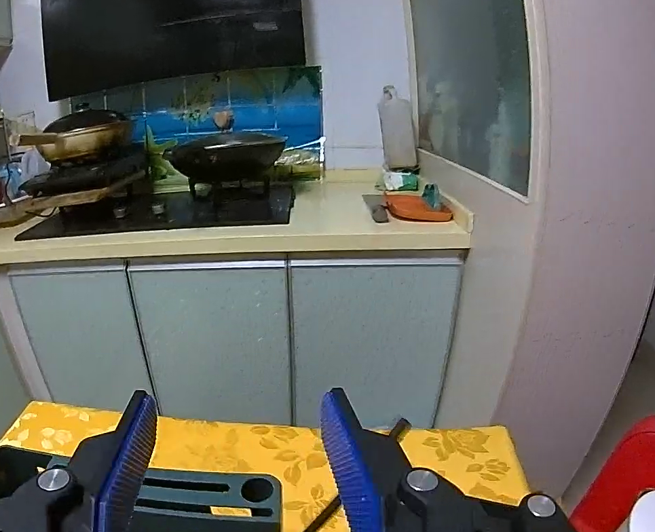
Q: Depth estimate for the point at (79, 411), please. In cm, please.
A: 46.7
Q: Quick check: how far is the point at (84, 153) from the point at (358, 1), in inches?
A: 37.7
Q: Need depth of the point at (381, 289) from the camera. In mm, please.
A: 896
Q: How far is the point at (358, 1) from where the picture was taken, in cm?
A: 115.0
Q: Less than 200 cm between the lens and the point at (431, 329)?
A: Yes.
